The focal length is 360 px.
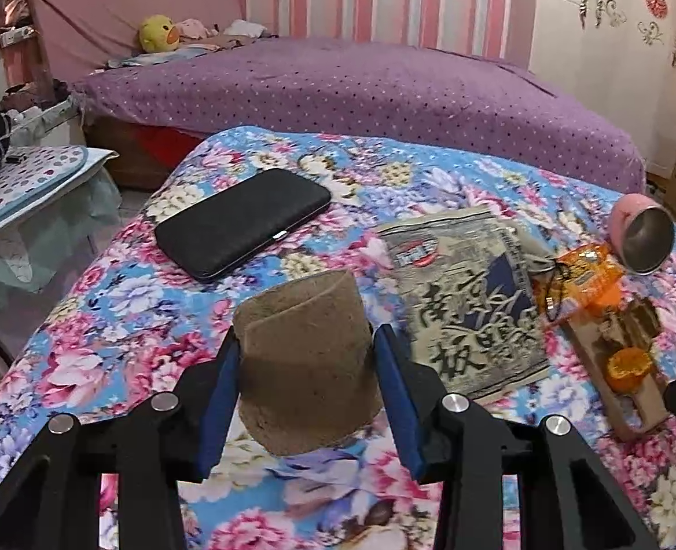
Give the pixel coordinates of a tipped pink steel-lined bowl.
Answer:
(642,237)

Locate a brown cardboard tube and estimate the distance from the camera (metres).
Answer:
(306, 363), 0.108 metres

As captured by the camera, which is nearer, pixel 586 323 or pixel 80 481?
pixel 80 481

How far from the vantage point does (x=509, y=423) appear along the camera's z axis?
2.91 inches

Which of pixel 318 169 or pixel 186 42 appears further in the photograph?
pixel 186 42

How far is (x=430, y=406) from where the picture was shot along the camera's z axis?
0.081m

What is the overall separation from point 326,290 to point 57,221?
608 millimetres

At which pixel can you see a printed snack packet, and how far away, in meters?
[468,310], 0.193 meters

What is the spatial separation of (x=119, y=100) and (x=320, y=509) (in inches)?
51.53

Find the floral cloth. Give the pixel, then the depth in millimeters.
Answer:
[124,319], 208 millimeters

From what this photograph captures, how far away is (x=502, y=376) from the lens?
18.5 centimetres

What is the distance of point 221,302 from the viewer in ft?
0.753

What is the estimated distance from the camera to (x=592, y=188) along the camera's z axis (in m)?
0.395

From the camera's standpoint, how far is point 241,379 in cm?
11.0

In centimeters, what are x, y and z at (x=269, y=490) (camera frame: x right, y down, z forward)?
(-2.9, 9.8, 13.9)

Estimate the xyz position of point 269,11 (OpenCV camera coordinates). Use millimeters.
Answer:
(-517, -2119, 2290)

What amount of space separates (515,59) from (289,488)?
110.06 inches

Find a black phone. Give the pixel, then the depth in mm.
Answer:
[242,222], 281 mm

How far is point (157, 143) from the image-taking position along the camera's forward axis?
104.8cm

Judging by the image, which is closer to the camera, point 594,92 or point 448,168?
point 448,168

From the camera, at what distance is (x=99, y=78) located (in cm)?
99.4

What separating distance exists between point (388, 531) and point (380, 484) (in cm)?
2.9
